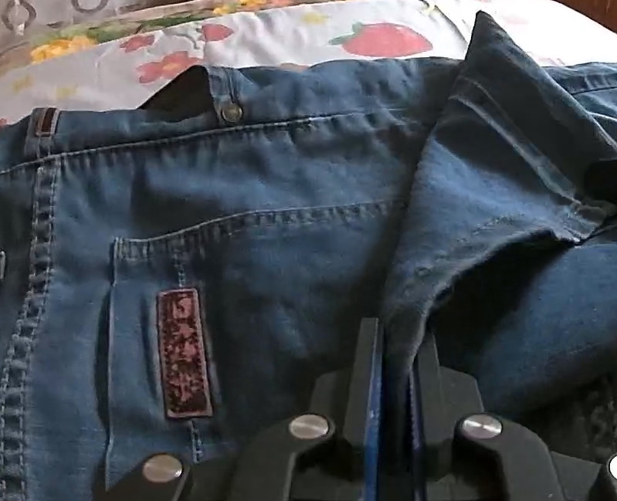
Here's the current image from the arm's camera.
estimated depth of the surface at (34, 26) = 160.3cm
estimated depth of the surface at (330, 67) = 24.8cm
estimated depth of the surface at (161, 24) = 113.5cm
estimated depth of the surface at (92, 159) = 20.1cm
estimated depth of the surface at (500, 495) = 6.1cm
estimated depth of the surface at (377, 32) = 37.7cm
